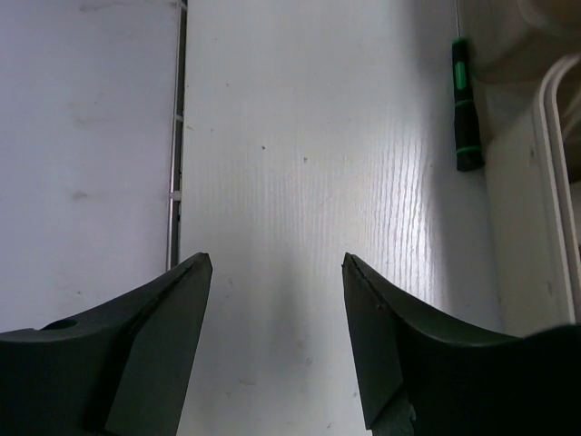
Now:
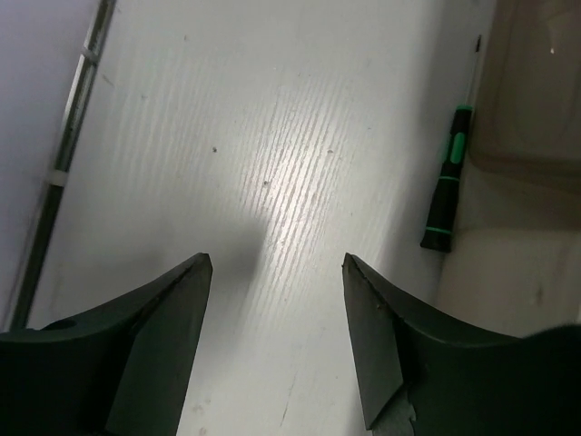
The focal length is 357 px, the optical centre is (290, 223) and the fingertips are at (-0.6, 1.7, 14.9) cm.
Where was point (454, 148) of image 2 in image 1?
[457, 76]
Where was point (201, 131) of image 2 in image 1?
[252, 138]
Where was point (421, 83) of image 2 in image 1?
[411, 39]
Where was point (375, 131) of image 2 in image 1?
[382, 91]
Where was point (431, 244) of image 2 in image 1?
[467, 165]
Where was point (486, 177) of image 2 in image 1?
[504, 88]
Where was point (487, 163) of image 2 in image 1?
[492, 75]
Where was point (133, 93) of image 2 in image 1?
[206, 129]
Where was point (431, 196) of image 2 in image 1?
[452, 124]
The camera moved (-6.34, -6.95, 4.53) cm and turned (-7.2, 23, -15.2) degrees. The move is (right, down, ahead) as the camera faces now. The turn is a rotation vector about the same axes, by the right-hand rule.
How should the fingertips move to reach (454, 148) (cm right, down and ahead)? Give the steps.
In image 1: (457, 76)
Lens distortion: small
With the camera's turn undone = (457, 76) rotated by (7.2, -23, 15.2) degrees = (344, 70)
Parallax in x = 344 − 454 = -110 px
Pixels from centre = 344 − 290 = 54 px
Depth = (focal length × move right − pixels from centre × move ahead) ÷ parallax = (357 × (-6.34) − 54 × 4.53) ÷ (-110) = (-2263.38 − 244.62) ÷ (-110) = -2508 ÷ (-110) = 22.8 cm
Right of the camera = (x − centre x) × depth ÷ focal length = (454 − 290) × 22.8 ÷ 357 = 10.5 cm
Down from the camera = (y − centre y) × depth ÷ focal length = (148 − 223) × 22.8 ÷ 357 = -4.8 cm
From the fingertips = (right, down, depth) − fingertips = (10.5, -4.8, 22.8) − (-0.6, 1.7, 14.9) = (11.1, -6.5, 7.9) cm
Between the fingers? no
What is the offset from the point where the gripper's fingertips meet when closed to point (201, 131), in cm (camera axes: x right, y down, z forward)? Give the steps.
In image 1: (252, 138)
Lens distortion: small
With the camera's turn undone = (252, 138) rotated by (7.2, -23, 15.2) degrees = (124, 45)
Parallax in y = 45 − 131 = -86 px
Pixels from centre = 45 − 223 = -178 px
Depth = (focal length × move down − pixels from centre × move ahead) ÷ parallax = (357 × (-6.95) − (-178) × 4.53) ÷ (-86) = (-2481.15 − (-806.34)) ÷ (-86) = -1674.81 ÷ (-86) = 19.5 cm
Right of the camera = (x − centre x) × depth ÷ focal length = (201 − 290) × 19.5 ÷ 357 = -4.9 cm
Down from the camera = (y − centre y) × depth ÷ focal length = (131 − 223) × 19.5 ÷ 357 = -5.0 cm
From the fingertips = (right, down, depth) − fingertips = (-4.9, -5.0, 19.5) − (-0.6, 1.7, 14.9) = (-4.3, -6.7, 4.6) cm
Between the fingers? no
